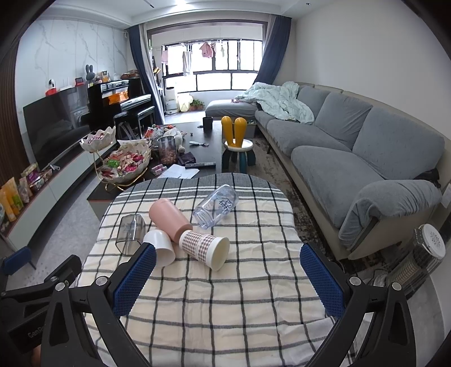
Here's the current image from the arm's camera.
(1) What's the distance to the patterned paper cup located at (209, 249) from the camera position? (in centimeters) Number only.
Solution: 31.3
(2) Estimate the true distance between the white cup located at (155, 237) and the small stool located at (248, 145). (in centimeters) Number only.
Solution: 130.8
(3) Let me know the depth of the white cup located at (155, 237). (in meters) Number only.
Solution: 0.332
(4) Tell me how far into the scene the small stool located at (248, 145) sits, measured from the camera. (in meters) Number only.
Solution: 1.488
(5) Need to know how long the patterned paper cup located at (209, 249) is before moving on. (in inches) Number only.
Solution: 4.0
